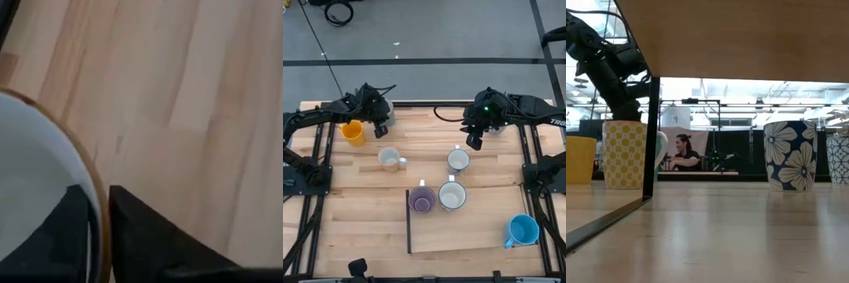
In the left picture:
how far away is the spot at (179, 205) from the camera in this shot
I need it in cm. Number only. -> 20.5
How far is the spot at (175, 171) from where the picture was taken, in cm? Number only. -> 21.1
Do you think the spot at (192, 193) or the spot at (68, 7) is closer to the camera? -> spot at (192, 193)
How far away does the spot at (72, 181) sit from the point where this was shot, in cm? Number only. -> 11.7
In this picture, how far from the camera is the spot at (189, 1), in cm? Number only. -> 24.6
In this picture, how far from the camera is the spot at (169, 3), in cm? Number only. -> 24.5
